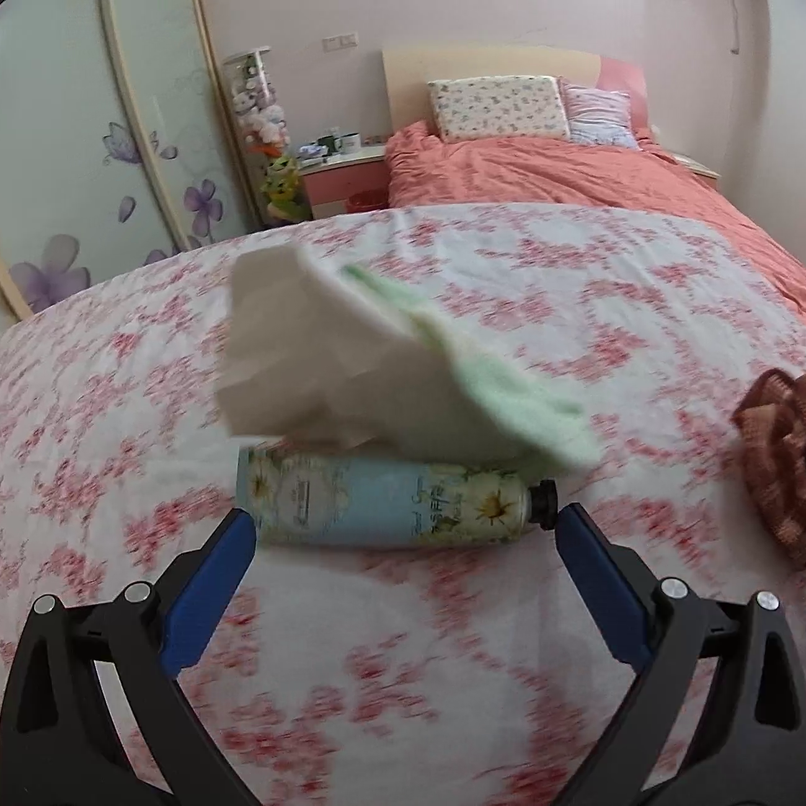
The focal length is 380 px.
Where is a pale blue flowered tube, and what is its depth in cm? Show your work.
Location: (384, 504)
Opposite edges: (392, 549), (400, 461)
Apparent size = √((400 − 392)² + (549 − 461)²) = 88 px
Actual size ≈ 2.9 cm
Distance = focal length × actual size ÷ apparent size = 380 × 2.9 ÷ 88 = 12.5 cm
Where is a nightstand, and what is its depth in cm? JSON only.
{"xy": [340, 168], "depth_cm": 152.4}
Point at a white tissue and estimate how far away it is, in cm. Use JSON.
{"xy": [297, 346], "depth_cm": 12.0}
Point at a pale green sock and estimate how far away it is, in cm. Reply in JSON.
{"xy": [489, 384], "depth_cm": 10.5}
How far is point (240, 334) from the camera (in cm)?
12.9
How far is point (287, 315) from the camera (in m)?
0.119
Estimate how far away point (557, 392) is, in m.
0.162
